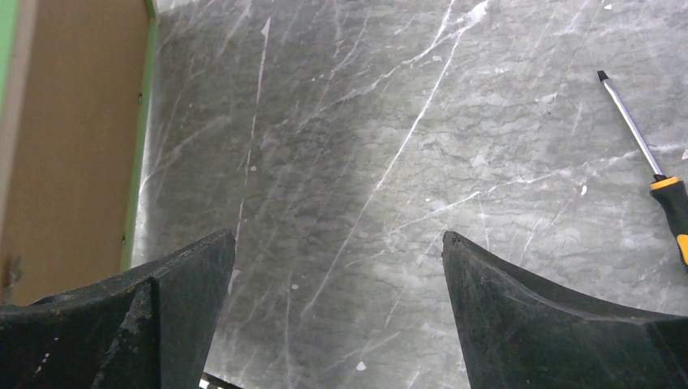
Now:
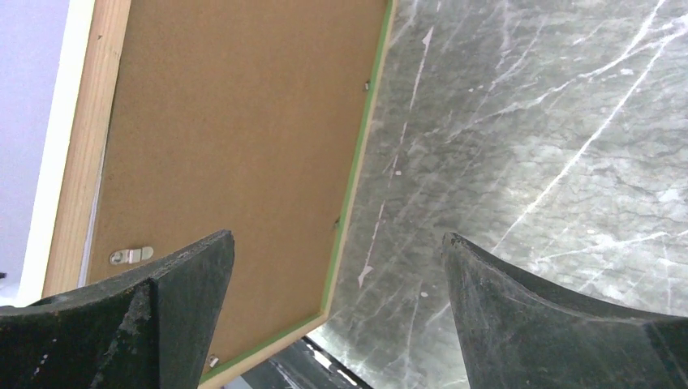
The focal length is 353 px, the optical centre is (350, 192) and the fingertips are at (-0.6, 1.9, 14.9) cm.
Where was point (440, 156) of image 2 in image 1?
[292, 146]
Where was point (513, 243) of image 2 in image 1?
[368, 221]
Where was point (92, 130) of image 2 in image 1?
out of view
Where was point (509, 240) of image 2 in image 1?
[364, 219]
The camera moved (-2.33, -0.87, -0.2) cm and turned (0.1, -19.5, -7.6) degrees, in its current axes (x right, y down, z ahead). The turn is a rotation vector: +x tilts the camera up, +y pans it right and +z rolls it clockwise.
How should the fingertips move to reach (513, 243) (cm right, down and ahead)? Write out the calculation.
Match in image 1: (368, 221)
Lens distortion: small, but the shift is too small to rely on once the turn is undone
Estimated depth ≈ 33.3 cm
Right of the camera = (x - centre x) * depth / focal length = (513 - 350) * 33.3 / 353 = 15.4 cm
Down from the camera = (y - centre y) * depth / focal length = (243 - 192) * 33.3 / 353 = 4.8 cm
From the fingertips = (right, down, depth) - fingertips = (15.4, 4.8, 33.3) - (-0.6, 1.9, 14.9) = (16.0, 2.9, 18.4) cm
Between the fingers? no
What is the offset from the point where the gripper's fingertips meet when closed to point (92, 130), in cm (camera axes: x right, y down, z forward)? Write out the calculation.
Match in image 1: out of view, so can't triangulate
Estimated depth ≈ 17.0 cm
Right of the camera ≈ -12.6 cm
Down from the camera ≈ -3.0 cm
From the fingertips = (right, down, depth) - fingertips = (-12.6, -3.0, 17.0) - (-0.6, 1.9, 14.9) = (-12.0, -4.9, 2.1) cm
Between the fingers? no
